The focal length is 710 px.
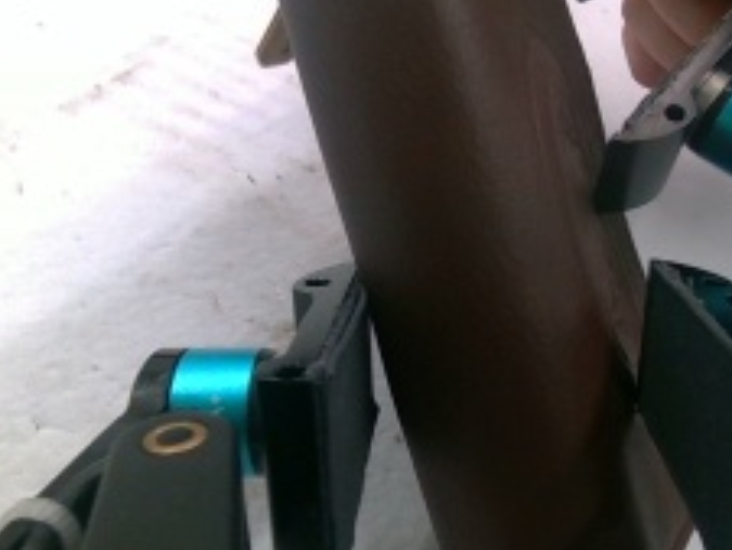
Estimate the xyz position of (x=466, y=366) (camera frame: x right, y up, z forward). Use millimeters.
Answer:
(13, -12, 91)

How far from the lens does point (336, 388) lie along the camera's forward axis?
0.081 m

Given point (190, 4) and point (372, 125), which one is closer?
point (372, 125)

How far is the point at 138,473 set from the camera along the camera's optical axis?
67 millimetres

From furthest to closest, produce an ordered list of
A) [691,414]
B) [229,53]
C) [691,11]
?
[229,53] > [691,11] > [691,414]

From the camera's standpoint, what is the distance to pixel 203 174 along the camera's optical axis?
7.07 inches

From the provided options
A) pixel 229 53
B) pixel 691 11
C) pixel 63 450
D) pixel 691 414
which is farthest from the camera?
pixel 229 53

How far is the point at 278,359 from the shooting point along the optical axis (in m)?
0.082

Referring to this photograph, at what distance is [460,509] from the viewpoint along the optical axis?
93mm

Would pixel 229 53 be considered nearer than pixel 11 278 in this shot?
No

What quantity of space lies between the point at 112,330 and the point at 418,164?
0.252 ft

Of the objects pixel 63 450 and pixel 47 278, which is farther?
pixel 47 278

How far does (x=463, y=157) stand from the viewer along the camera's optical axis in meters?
0.092

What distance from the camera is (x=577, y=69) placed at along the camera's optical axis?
11.9 cm

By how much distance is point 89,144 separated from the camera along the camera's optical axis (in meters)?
0.176

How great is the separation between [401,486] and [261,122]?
0.369 feet

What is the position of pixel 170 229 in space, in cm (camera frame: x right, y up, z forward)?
(-4.3, 1.0, 16.4)

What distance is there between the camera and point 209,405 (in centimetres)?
8.3

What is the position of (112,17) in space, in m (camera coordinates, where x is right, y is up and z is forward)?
(-0.071, 0.073, 0.214)

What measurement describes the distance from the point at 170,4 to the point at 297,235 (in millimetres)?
102

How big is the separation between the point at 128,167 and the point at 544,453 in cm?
12.5

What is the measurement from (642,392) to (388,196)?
0.148 feet
